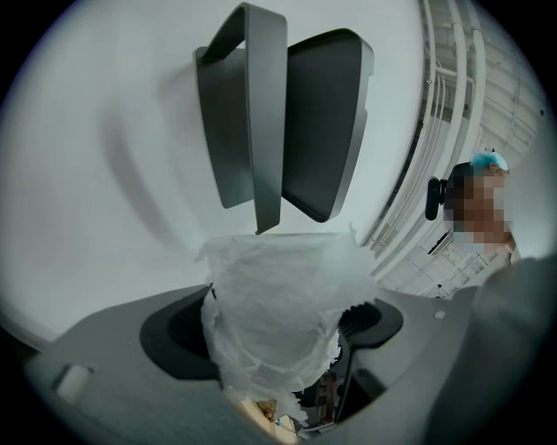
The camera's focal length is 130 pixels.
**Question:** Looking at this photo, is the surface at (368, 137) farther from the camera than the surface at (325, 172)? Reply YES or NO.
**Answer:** YES

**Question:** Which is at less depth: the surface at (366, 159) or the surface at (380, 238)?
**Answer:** surface at (366, 159)

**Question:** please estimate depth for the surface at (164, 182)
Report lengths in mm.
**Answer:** 108

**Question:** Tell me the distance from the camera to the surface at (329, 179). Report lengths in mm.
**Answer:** 116

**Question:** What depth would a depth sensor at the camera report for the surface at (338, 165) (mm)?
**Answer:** 102

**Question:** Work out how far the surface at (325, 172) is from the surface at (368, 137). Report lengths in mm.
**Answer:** 350

